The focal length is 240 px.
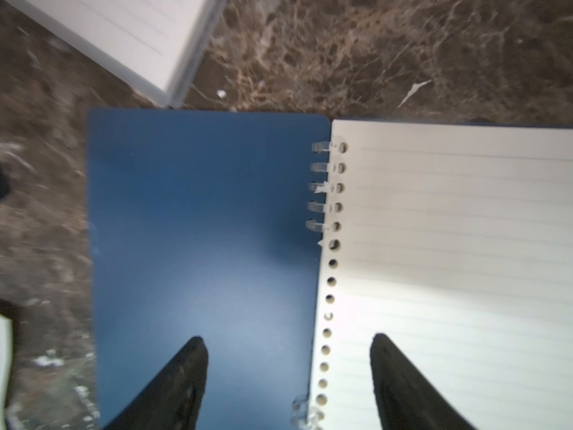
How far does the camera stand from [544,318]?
0.125 metres

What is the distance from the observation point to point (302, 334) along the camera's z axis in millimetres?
144

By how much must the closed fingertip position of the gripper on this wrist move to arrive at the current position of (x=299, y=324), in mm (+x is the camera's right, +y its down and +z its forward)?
(7, 10, 48)

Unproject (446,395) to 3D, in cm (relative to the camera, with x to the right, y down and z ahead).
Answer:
(9.1, 9.6, 13.7)

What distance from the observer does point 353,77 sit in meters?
0.124

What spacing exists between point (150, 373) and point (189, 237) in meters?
0.094

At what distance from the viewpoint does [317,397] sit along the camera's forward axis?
14.9cm

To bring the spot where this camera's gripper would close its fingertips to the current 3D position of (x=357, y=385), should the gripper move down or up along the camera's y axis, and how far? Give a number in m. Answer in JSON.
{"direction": "down", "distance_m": 0.044}

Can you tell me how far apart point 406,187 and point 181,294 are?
14.5 centimetres

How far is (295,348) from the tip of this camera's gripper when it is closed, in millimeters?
56

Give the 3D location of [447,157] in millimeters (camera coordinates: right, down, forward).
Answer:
(82, -27, 122)

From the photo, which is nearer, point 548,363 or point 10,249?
point 548,363

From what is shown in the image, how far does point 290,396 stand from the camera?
150 millimetres

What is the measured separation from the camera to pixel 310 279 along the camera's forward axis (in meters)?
0.139

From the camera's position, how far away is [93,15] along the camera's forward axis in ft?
0.434

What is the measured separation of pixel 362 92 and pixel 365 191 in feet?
0.155

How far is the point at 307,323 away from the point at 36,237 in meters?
0.189

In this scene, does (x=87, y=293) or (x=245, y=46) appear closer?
(x=245, y=46)

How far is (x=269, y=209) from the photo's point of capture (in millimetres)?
137

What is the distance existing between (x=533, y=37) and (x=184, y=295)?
0.222m

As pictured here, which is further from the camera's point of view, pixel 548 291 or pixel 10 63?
pixel 10 63

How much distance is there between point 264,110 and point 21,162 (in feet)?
0.542

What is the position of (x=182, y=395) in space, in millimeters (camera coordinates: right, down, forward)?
(-33, 53, 76)

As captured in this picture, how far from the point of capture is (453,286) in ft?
0.425

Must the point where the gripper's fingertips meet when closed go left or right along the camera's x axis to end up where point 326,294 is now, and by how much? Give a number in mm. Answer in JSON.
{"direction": "right", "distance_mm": 22}
